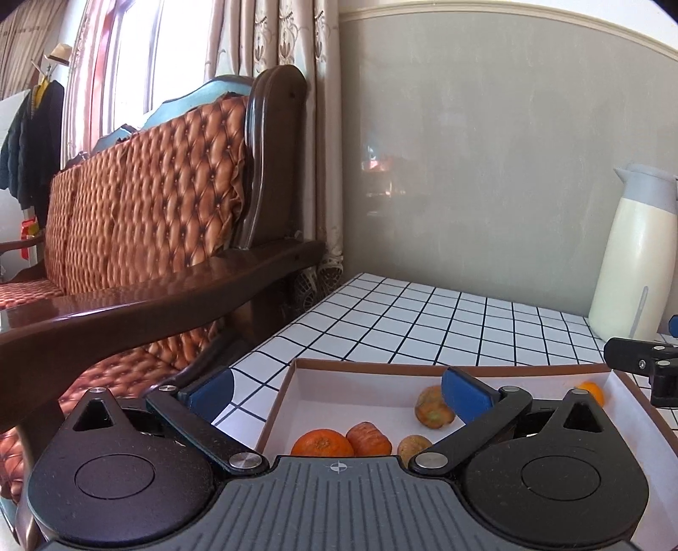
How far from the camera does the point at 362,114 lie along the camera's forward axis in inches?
21.67

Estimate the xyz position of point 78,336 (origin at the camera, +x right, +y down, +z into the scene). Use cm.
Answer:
(-22.8, 3.8, 20.7)

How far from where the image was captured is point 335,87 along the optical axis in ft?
1.693

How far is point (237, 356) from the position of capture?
503mm

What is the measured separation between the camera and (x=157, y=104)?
0.975 meters

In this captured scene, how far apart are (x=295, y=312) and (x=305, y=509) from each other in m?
0.566

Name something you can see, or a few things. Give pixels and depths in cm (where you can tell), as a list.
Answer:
- wooden sofa (170, 254): 54.9 cm
- small tan fruit (413, 447)
- mottled brown fruit (432, 408): 24.1 cm
- reddish ridged fruit (370, 439): 20.7 cm

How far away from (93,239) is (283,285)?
708 millimetres

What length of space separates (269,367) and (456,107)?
1.707 feet

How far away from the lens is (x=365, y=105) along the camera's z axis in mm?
542

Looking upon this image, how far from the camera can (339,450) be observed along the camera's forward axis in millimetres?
188

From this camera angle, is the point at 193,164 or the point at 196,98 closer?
the point at 193,164

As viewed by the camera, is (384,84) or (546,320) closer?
(546,320)

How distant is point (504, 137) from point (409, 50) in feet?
0.808

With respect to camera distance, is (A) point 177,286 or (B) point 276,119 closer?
(A) point 177,286

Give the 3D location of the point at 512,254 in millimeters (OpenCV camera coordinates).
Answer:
(311, -71, 510)

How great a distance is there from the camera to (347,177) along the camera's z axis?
61.1cm

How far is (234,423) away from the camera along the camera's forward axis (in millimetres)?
248
